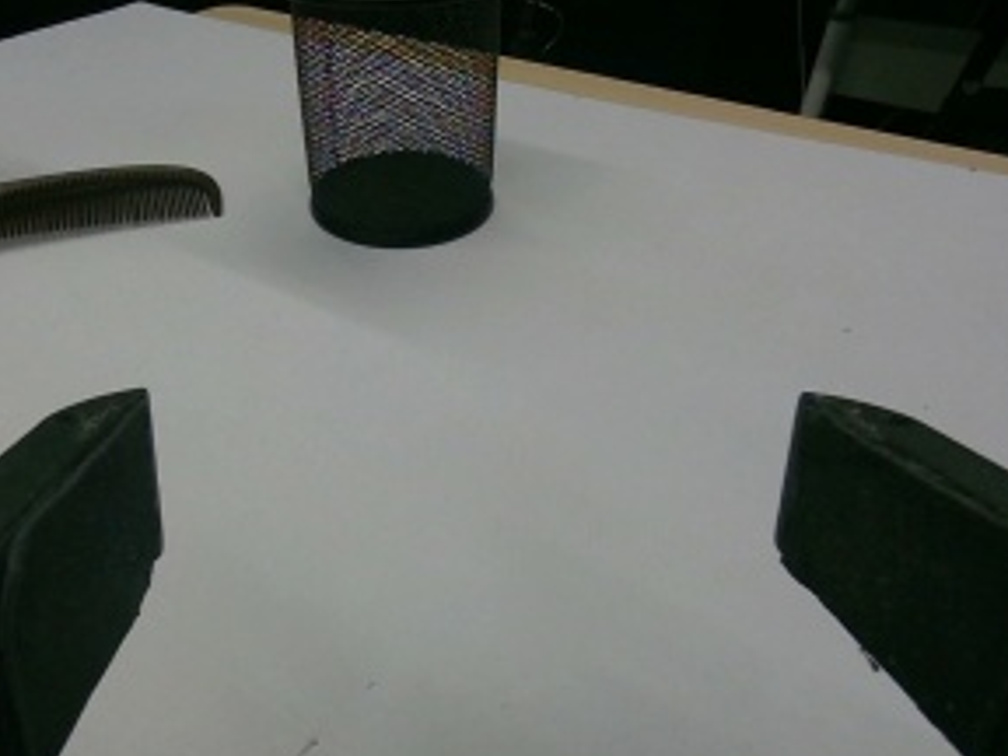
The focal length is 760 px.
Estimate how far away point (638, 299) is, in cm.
28.6
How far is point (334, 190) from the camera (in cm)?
31.3
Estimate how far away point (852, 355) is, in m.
0.26
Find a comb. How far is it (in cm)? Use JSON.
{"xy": [96, 197], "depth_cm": 34.3}
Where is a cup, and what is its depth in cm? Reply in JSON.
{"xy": [393, 22], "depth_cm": 26.0}
